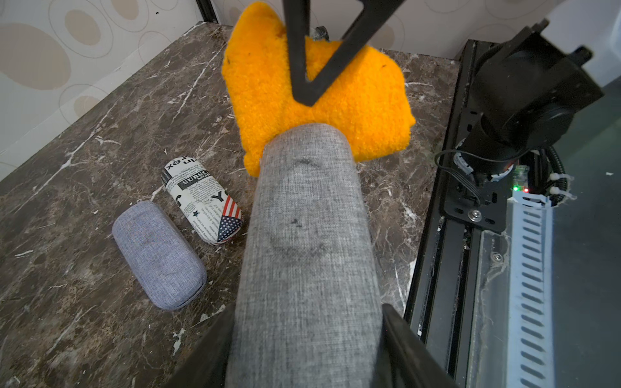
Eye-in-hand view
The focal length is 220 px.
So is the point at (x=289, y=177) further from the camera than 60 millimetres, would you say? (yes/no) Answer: Yes
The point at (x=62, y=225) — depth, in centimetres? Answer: 34.1 centimetres
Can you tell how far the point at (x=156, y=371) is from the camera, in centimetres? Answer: 23.6 centimetres
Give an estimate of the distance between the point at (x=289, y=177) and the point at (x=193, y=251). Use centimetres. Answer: 23.6 centimetres
